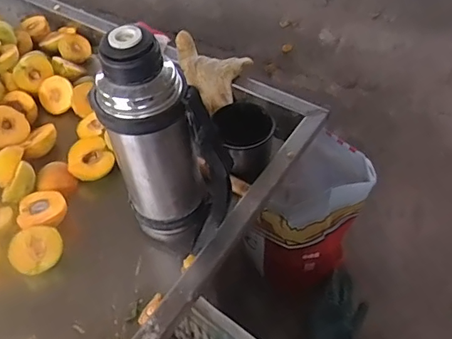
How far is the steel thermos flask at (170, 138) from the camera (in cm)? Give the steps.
Edge pixels: (117, 26), (204, 245)
Real span ≈ 28.4 cm
Span in pixels = √((204 - 117)² + (245 - 26)²) = 236 px
Focal length ≈ 480 px
Distance from the camera = focal length × real span / span in pixels = 480 × 28.4 / 236 = 57.8 cm
